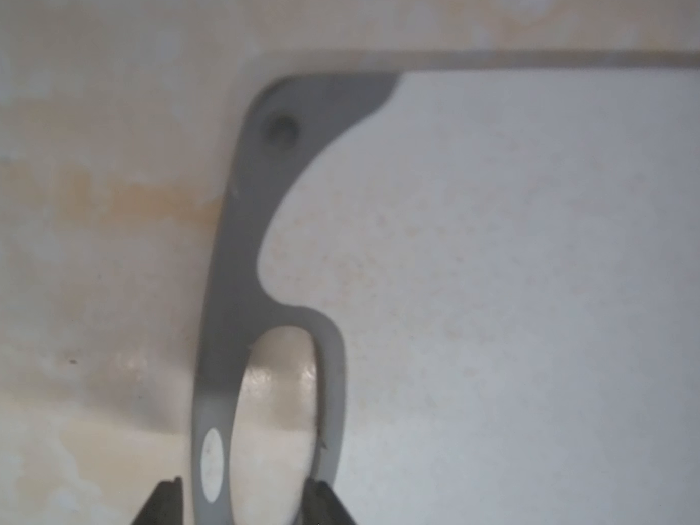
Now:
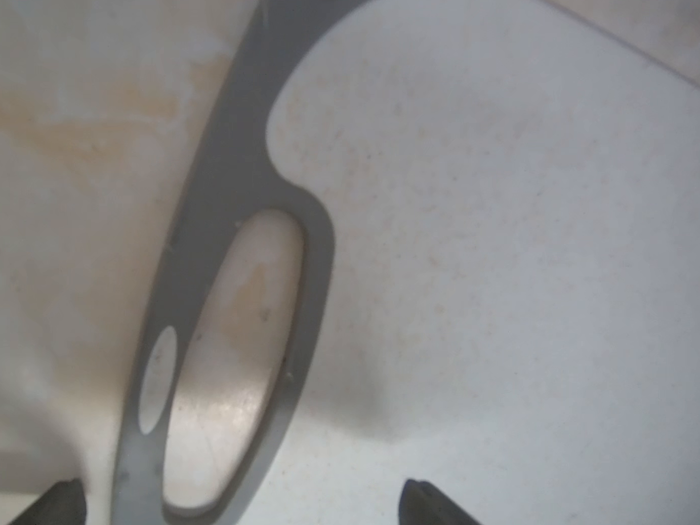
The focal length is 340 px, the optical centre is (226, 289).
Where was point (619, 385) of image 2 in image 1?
out of view
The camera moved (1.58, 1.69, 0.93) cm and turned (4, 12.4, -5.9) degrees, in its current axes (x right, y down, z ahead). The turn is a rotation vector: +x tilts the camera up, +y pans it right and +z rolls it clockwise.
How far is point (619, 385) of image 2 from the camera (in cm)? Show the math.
Same point in image 1: out of view, so can't triangulate
Estimated depth ≈ 11.8 cm
